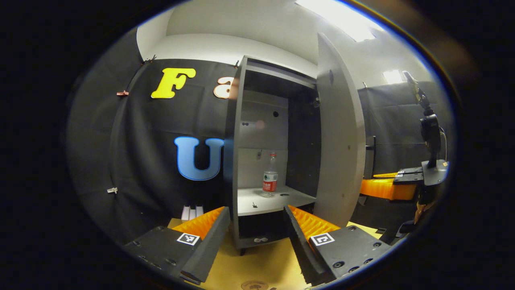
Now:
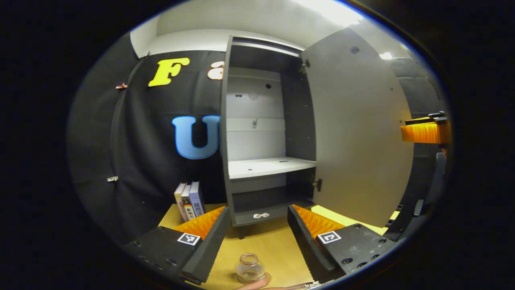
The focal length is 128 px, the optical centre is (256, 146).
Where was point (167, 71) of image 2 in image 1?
[172, 83]
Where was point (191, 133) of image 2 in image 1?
[194, 155]
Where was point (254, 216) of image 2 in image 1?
[255, 240]
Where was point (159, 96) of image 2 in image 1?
[161, 110]
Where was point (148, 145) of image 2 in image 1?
[149, 162]
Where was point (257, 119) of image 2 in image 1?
[262, 149]
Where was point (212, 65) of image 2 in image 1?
[219, 80]
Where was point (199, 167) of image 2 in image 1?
[200, 188]
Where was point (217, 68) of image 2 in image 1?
[224, 85]
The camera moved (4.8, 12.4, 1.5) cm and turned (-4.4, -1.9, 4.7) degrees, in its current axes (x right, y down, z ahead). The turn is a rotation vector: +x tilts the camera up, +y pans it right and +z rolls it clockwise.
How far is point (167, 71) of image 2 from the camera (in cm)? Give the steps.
Same point in image 1: (172, 83)
Lens distortion: too large to triangulate
Depth ≈ 62.2 cm
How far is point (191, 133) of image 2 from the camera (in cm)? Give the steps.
Same point in image 1: (194, 155)
Lens distortion: too large to triangulate
Depth ≈ 71.5 cm
